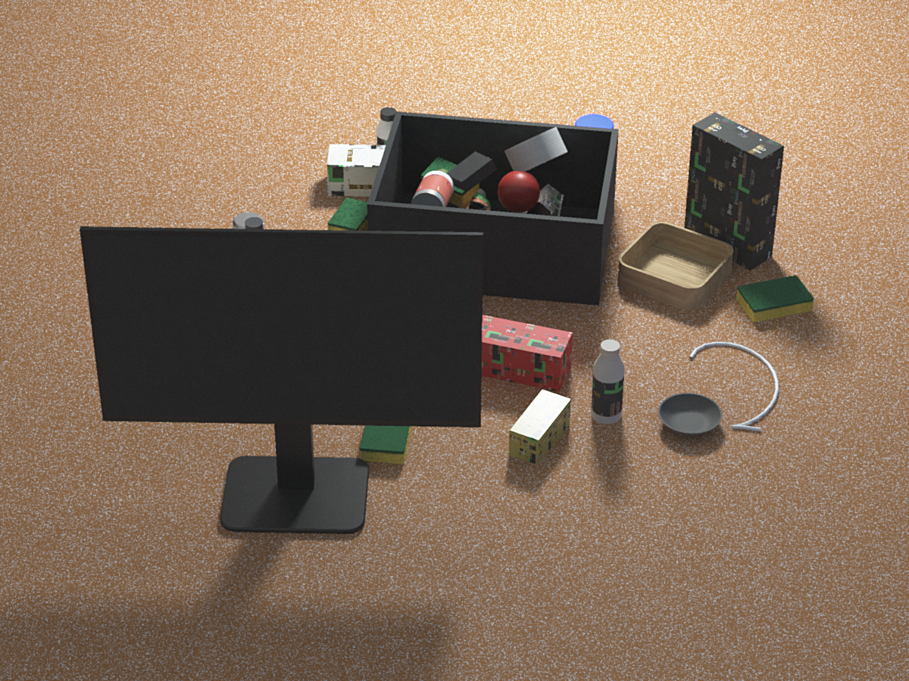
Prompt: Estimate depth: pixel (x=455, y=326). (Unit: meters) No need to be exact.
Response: Close to 3.2 metres.

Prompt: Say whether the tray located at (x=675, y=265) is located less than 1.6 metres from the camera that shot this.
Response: No

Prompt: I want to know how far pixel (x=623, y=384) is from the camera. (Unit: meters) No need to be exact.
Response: Its depth is about 3.6 metres.

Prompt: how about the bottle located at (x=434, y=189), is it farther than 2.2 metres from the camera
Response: Yes

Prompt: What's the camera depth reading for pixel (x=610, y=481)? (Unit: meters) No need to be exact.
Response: Somewhere near 3.5 metres.

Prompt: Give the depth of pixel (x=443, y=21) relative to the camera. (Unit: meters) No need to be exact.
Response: It's about 4.6 metres away.

